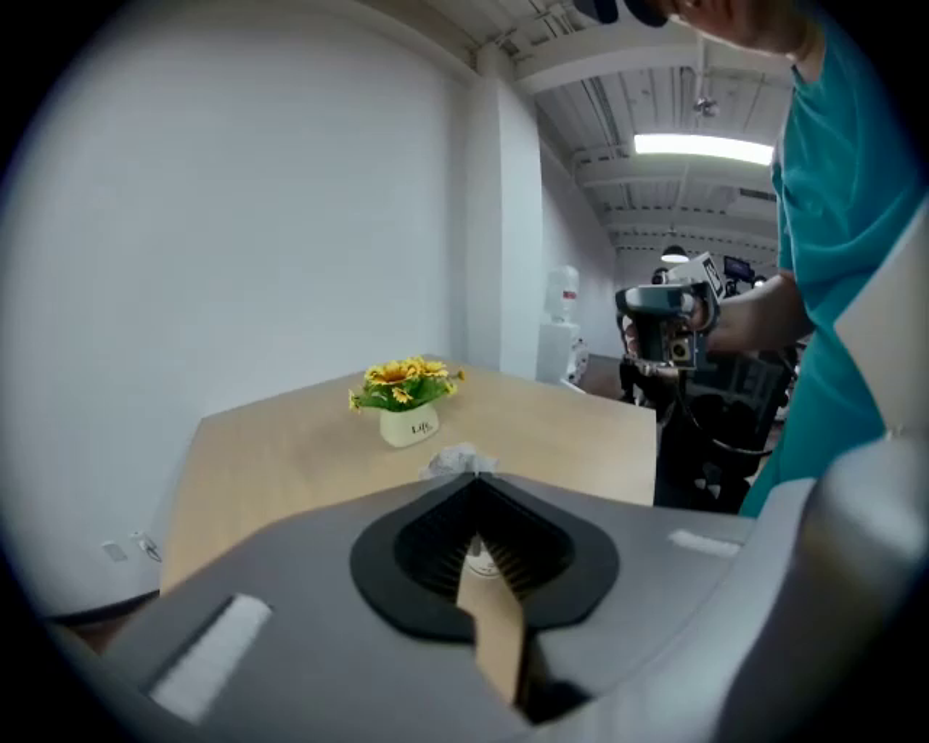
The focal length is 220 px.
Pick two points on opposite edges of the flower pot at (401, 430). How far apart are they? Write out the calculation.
Physical size ≈ 12.2 cm
Edge pixels: (380, 430), (437, 422)
Apparent size = √((437 - 380)² + (430 - 422)²) = 58 px
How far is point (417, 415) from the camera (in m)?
0.428
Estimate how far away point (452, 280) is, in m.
1.160
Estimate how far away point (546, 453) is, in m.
0.392
